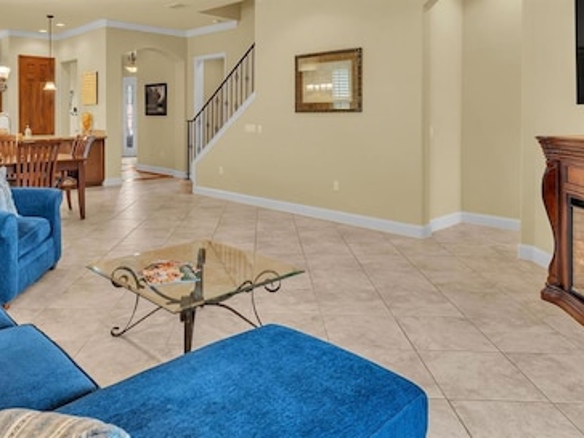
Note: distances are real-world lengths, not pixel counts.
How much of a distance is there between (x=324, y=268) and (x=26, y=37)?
874cm

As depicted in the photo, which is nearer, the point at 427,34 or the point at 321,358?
the point at 321,358

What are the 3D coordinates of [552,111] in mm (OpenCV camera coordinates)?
(1971, -821, 4834)

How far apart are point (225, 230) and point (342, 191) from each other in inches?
62.6

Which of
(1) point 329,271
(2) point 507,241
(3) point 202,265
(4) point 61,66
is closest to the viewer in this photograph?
(3) point 202,265

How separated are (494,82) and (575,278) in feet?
11.7

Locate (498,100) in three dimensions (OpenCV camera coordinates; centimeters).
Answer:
(224, -130, 688)

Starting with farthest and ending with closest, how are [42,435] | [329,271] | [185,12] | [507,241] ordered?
[185,12] → [507,241] → [329,271] → [42,435]

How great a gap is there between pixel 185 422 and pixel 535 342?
2.56m

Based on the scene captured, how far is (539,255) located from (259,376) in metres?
4.13

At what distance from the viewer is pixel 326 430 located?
1331 millimetres

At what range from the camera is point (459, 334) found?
3.45 meters

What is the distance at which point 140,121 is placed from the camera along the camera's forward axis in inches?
519

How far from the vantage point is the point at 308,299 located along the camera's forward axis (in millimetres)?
4068

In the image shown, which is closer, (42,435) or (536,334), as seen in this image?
(42,435)

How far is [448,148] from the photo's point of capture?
23.3 feet

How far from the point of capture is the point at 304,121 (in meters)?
7.66

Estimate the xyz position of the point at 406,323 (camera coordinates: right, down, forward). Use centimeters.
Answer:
(66, 61, 363)

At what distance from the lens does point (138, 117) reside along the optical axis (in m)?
13.2

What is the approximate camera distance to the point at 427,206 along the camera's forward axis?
6613 mm

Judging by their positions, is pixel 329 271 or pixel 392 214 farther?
pixel 392 214

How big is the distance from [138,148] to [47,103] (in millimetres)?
2569

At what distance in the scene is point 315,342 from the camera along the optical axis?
73.4 inches
